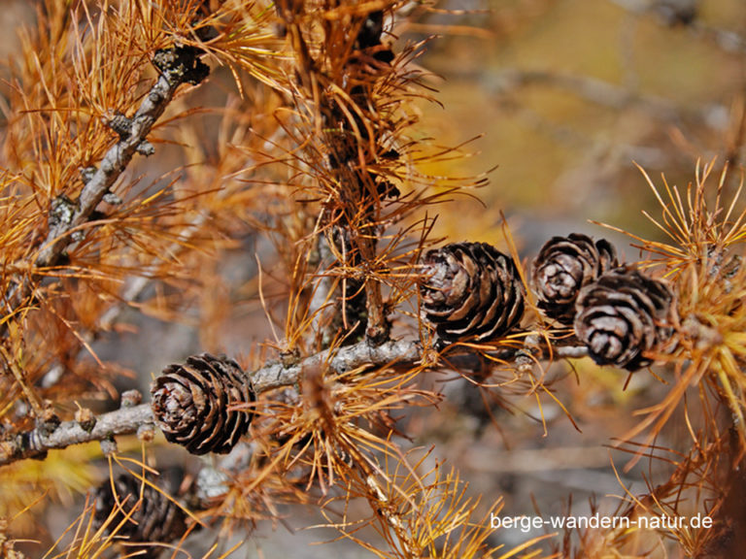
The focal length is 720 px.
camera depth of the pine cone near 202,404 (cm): 17.6
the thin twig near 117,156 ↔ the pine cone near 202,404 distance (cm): 6.8
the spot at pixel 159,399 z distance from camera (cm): 17.9
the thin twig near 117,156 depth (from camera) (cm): 18.6
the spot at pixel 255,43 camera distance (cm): 18.0
